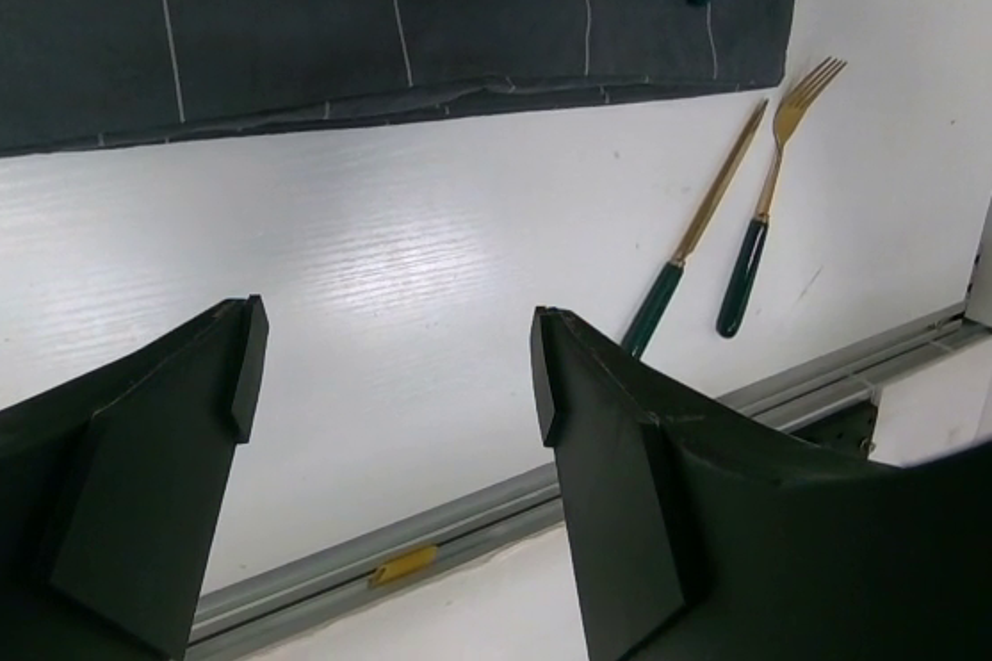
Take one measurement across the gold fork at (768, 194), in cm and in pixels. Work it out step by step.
True size ≈ 18.4 cm
Edge pixels: (716, 325), (823, 61)
Apparent size = sqrt((823 - 716)^2 + (325 - 61)^2) = 285 px
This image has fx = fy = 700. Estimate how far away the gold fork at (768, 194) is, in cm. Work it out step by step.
Depth = focal length * true size / apparent size = 700 * 18.4 / 285 = 45.2 cm
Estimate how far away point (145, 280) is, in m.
0.296
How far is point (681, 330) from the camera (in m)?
0.464
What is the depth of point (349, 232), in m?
0.332
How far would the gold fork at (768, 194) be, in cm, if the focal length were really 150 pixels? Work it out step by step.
Depth = focal length * true size / apparent size = 150 * 18.4 / 285 = 9.7 cm
